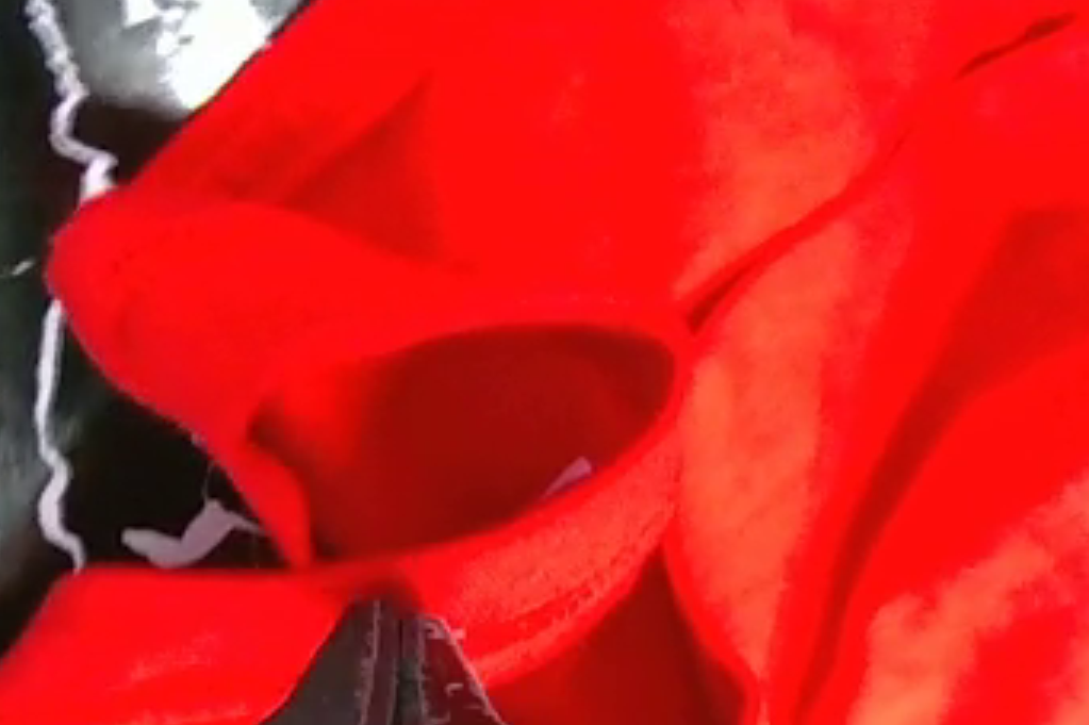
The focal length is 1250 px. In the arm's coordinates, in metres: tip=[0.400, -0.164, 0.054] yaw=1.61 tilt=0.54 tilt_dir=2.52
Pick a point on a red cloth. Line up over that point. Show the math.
Red cloth: pixel (876, 132)
Spot straight below the gripper: (359, 576)
Gap right in the image ≈ 0.083 m
Gap up in the image ≈ 0.051 m
Image right, in the arm's axes = (cos(yaw), sin(yaw)) = (cos(1.61), sin(1.61)) = (-0.039, 0.999)
Image up, in the arm's axes = (-sin(yaw), cos(yaw)) = (-0.999, -0.039)
Move = gap right · image right + gap up · image up = 0.083 · (-0.039, 0.999) + 0.051 · (-0.999, -0.039) = (-0.054, 0.081) m
Goal = tip + move = (0.400, -0.164) + (-0.054, 0.081) = (0.346, -0.083) m
Distance to move = √((-0.054)² + 0.081²) = 0.097 m
Already lined up (within 0.02 m)? 0.097 ≥ 0.02, so no
